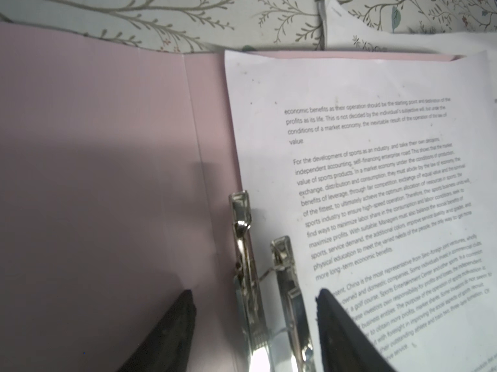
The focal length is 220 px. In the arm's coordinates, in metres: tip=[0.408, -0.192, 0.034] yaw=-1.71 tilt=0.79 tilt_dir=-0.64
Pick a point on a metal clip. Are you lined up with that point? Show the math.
Metal clip: pixel (243, 239)
Where the gripper would land if lowered vertically: (242, 296)
Gap right in the image ~ -0.002 m
Gap up in the image ~ 0.025 m
Image right, in the arm's axes = (cos(yaw), sin(yaw)) = (cos(-1.71), sin(-1.71)) = (-0.139, -0.990)
Image up, in the arm's axes = (-sin(yaw), cos(yaw)) = (0.990, -0.139)
Move = gap right * image right + gap up * image up = -0.002 * (-0.139, -0.990) + 0.025 * (0.990, -0.139) = (0.025, -0.001) m
Target = tip + move = (0.408, -0.192) + (0.025, -0.001) = (0.433, -0.193) m
Distance to move = sqrt(0.025**2 + (-0.001)**2) = 0.025 m
Lined up (within 0.02 m)? 0.025 >= 0.02, so no
